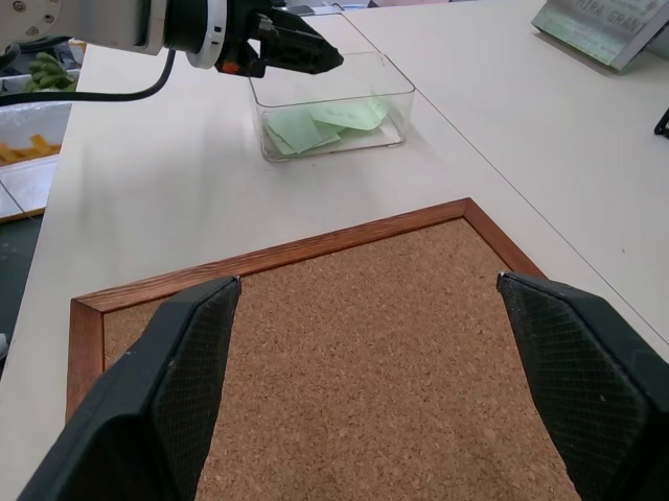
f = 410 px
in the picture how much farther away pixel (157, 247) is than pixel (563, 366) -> 21.5 centimeters farther.
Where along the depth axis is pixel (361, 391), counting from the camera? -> Close to 21.5 centimeters.
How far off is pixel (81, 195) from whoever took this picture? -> Depth: 32.6 centimeters.
